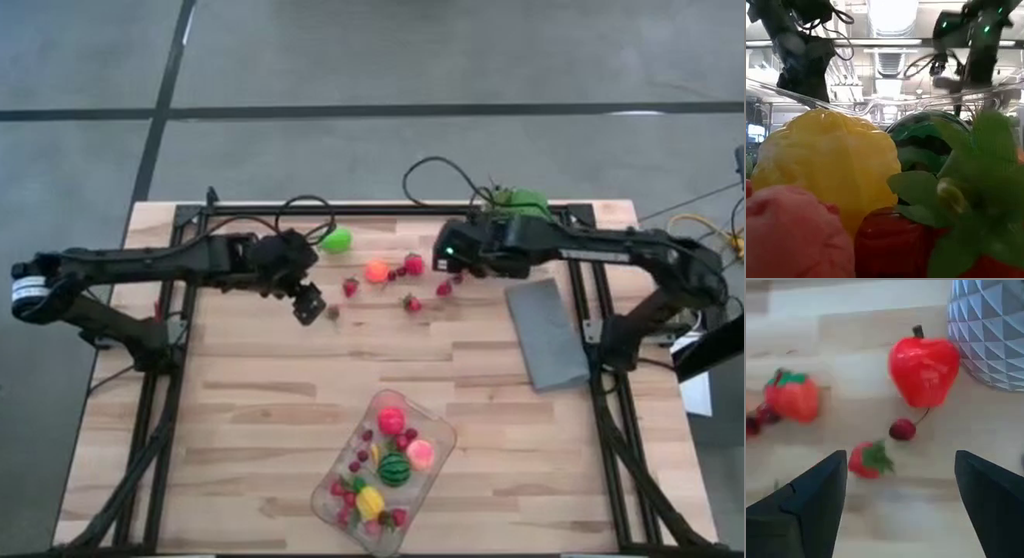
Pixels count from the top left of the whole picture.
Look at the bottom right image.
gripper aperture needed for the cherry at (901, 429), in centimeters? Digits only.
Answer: 2.4
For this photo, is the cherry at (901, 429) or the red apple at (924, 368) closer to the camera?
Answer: red apple
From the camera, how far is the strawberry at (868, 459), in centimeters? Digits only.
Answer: 21.1
